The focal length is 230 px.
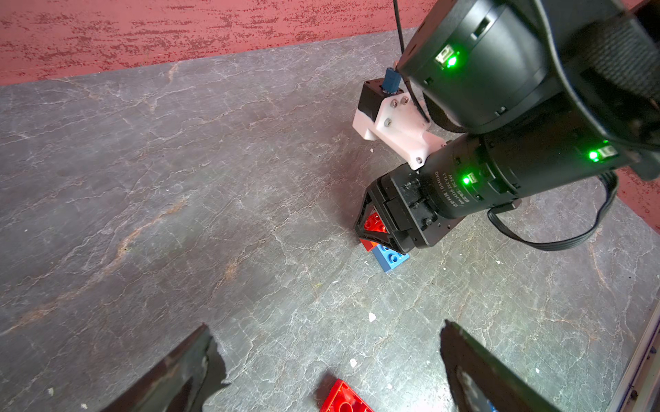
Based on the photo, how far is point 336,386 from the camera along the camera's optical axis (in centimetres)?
22.1

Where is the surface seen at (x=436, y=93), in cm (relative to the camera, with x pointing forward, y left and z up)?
(12.5, -5.8, 5.6)

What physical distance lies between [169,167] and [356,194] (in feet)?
0.82

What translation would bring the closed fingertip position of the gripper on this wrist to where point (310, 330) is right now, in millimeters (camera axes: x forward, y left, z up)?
(154, 19, -76)

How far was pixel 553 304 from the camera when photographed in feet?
1.08

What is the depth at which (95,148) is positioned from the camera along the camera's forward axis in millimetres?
288

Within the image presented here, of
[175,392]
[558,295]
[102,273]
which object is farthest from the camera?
[558,295]

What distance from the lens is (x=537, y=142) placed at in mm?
125

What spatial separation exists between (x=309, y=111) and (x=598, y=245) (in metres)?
0.55

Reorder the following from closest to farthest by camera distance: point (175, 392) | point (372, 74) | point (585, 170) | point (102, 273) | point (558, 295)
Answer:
point (175, 392), point (585, 170), point (102, 273), point (558, 295), point (372, 74)

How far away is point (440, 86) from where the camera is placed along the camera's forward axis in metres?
0.12

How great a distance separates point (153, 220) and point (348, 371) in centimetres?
26.5

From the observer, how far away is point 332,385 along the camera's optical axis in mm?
231

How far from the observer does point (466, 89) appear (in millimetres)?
114

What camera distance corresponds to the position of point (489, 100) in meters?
0.11

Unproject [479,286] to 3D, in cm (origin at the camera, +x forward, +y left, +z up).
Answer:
(31.8, -20.8, -10.5)

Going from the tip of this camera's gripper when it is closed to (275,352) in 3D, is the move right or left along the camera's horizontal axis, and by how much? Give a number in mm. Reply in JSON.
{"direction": "left", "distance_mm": 52}

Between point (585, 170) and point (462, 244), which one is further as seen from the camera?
point (462, 244)

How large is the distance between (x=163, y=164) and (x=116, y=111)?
0.354ft

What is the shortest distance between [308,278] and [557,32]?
259 millimetres

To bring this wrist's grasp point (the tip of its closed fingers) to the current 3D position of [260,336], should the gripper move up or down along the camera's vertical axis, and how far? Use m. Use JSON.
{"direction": "down", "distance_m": 0.076}

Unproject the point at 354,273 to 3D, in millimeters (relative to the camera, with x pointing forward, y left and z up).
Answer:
(288, -34, -81)

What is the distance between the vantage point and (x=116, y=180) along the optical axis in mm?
276

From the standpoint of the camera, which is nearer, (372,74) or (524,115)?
(524,115)

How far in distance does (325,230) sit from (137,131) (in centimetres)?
28.1

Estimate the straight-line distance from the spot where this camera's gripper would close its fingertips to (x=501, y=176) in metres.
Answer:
0.14
